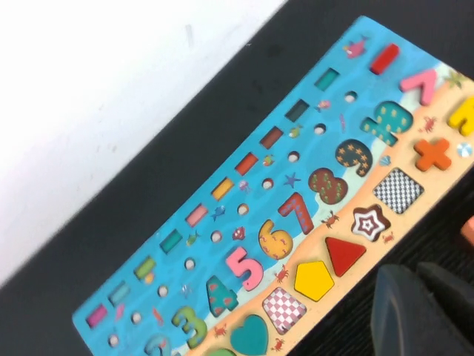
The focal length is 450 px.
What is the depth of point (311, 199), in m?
0.433
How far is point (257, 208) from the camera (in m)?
0.451
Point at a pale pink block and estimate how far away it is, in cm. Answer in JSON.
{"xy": [200, 211], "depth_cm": 47.8}
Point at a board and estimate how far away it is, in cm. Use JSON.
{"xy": [351, 159], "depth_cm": 43.1}
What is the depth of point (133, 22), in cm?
41.1
